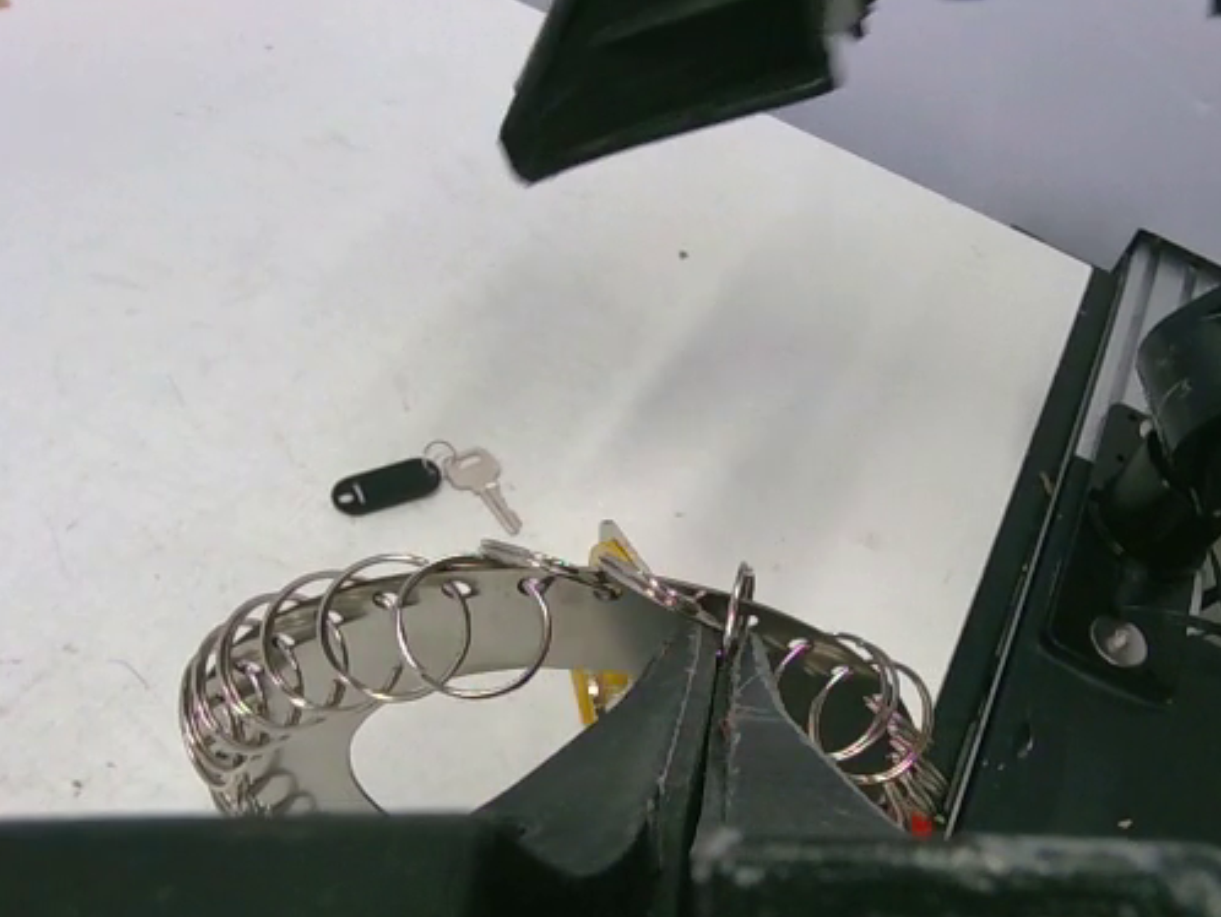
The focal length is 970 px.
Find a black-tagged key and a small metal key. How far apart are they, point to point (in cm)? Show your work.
Black-tagged key: pixel (408, 479), depth ≈ 44.6 cm
Small metal key: pixel (474, 467), depth ≈ 46.3 cm
Difference across the image ≈ 2.7 cm
Depth difference = 46.3 - 44.6 = 1.7 cm
Total distance = √(difference across the image² + depth difference²) = √(2.7² + 1.7²) = 3.2 cm
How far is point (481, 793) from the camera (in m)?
0.37
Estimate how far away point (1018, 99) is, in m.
0.69
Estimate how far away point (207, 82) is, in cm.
59.1
